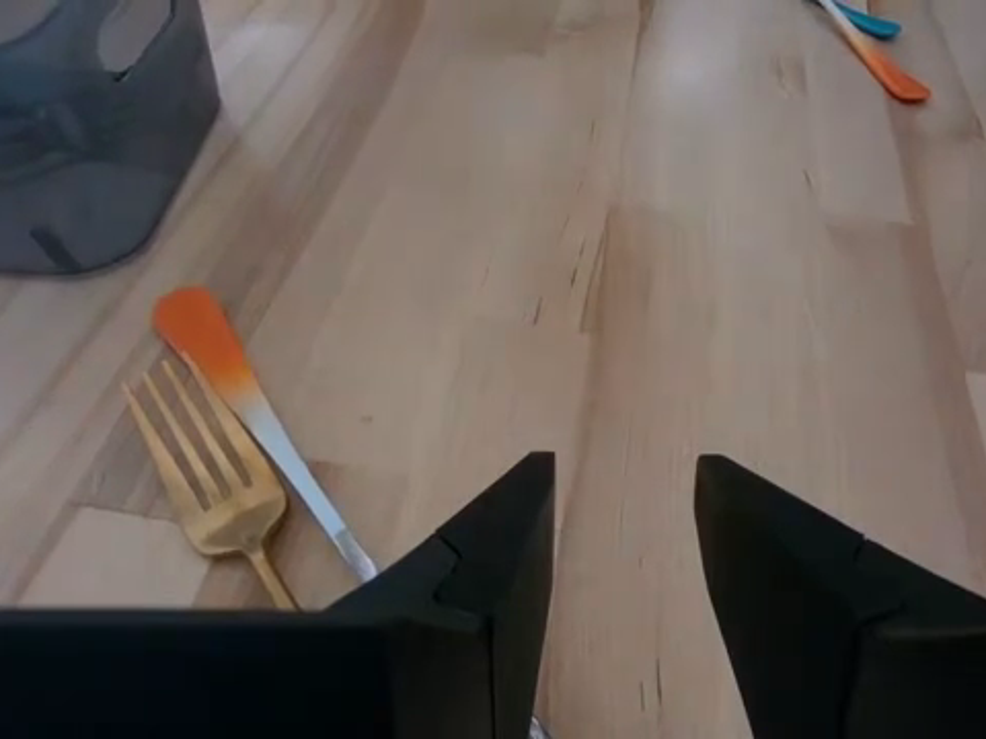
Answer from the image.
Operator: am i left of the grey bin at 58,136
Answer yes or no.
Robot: no
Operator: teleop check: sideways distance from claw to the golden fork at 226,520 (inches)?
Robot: left 4.2
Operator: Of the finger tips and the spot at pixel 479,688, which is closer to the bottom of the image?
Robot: the spot at pixel 479,688
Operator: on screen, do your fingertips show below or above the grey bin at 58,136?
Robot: below
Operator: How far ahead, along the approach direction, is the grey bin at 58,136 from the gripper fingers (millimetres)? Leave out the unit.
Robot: 109
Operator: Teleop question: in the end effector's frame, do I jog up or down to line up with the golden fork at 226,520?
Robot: down
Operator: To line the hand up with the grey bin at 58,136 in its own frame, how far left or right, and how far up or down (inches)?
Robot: left 6.4 and up 2.2
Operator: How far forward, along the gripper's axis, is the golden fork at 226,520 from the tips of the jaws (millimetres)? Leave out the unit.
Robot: 63
